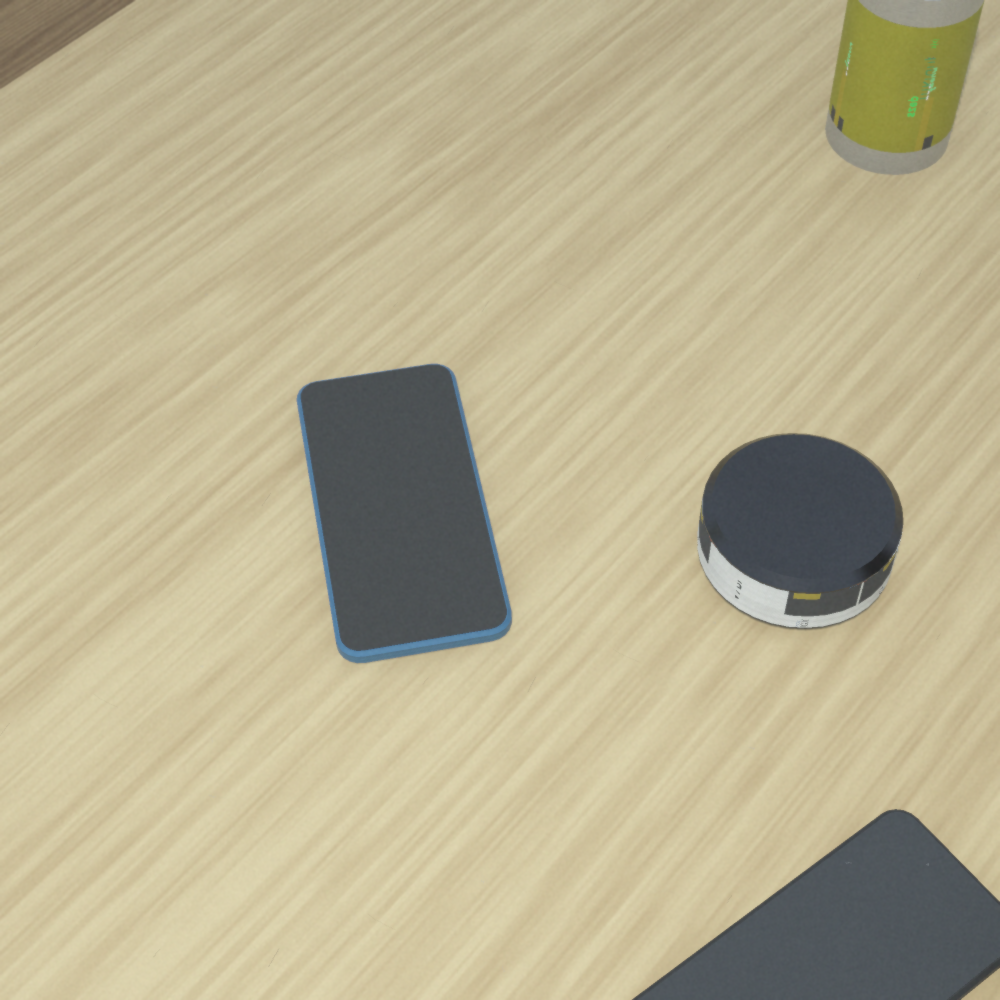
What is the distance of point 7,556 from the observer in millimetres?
766

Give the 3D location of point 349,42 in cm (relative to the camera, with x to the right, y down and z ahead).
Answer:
(-8.5, -25.8, 98.1)

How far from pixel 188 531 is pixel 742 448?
0.247m

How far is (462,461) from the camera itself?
2.576 feet

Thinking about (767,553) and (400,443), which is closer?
(767,553)

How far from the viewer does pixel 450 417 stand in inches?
31.54

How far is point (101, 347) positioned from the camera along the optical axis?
84.1cm

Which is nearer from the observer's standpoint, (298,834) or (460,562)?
(298,834)

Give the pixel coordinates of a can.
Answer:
(799, 530)

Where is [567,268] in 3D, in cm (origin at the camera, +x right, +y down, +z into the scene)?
(3.4, -11.6, 87.0)

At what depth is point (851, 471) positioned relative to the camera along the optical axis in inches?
29.34

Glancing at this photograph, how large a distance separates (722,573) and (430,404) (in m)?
0.164

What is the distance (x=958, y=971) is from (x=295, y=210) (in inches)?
19.57

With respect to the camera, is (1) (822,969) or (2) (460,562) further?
(2) (460,562)

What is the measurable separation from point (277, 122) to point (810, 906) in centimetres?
51.6

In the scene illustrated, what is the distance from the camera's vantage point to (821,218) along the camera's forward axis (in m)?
0.890

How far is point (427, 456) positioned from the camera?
0.787 m

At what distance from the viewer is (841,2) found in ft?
3.276
